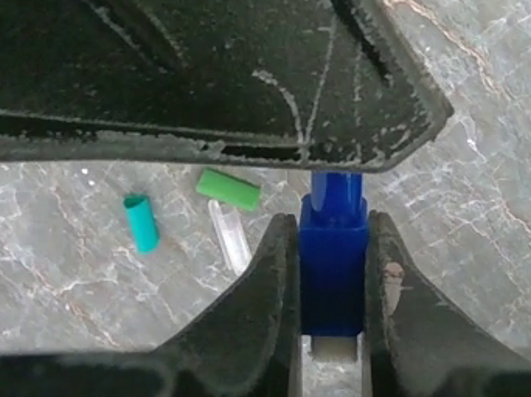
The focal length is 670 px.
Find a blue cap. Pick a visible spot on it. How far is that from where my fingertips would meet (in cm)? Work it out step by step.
Where the fingertips would meet: pixel (335, 225), depth ≈ 14.9 cm
Blue cap: pixel (134, 202), depth ≈ 34.7 cm
Ahead = object depth - fingertip depth = 34.7 - 14.9 = 19.8 cm
Right of the fingertips ≈ -10.7 cm
Down from the fingertips ≈ 1.3 cm
Straight-line distance = √(ahead² + right² + down²) = √(19.8² + (-10.7)² + 1.3²) = 22.5 cm
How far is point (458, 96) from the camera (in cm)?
30.0
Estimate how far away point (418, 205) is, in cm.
33.1
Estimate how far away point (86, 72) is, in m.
0.072
